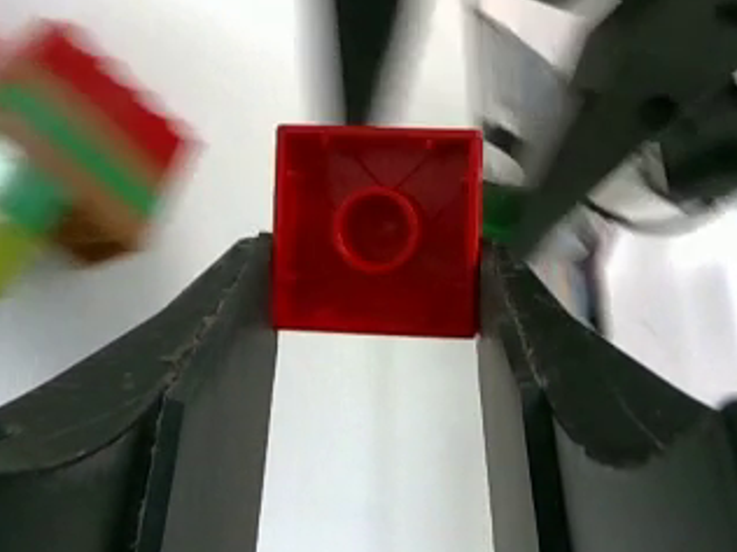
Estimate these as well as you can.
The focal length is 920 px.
Input: What depth would a depth sensor at the camera report for the lego block near <374, 206>? I need it in millimetres. Number only.
Output: 141
Input: How much is the width of the lego block near <374, 206>? I need it in millimetres. Number only.
Output: 32
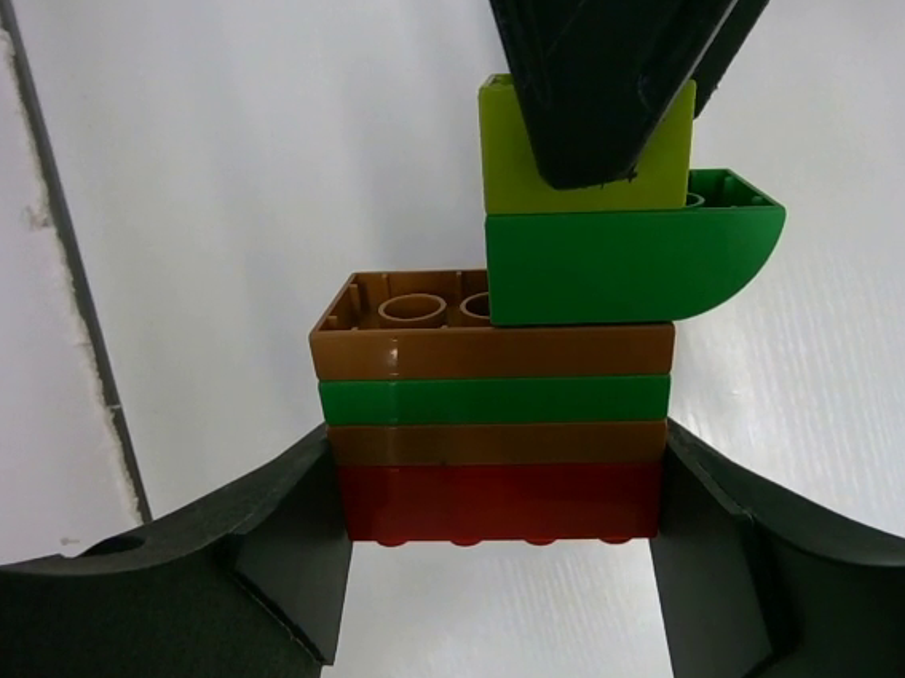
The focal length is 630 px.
Input: What depth would a depth sensor at the camera report for the green lego near <545, 399>? I need it in millimetres. Number only.
Output: 112
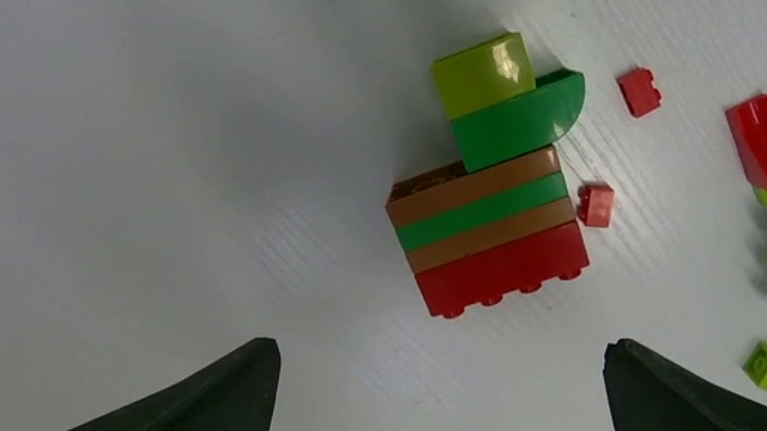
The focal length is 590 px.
Input: What depth would a depth sensor at the camera report for the lego block near <488, 73>? I need it in millimetres. Number only.
Output: 193
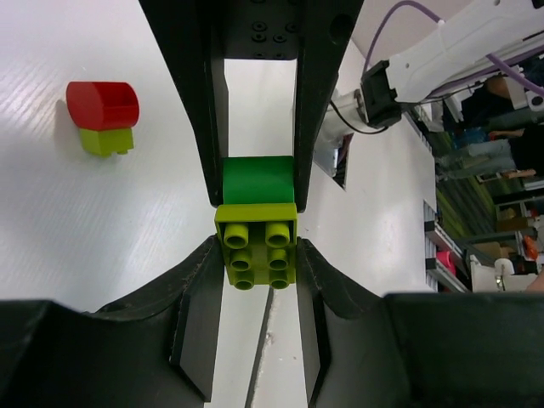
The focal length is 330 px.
Input: What depth would a depth sensor at the camera report for the larger red block? I need it in millimetres. Number only.
Output: 258
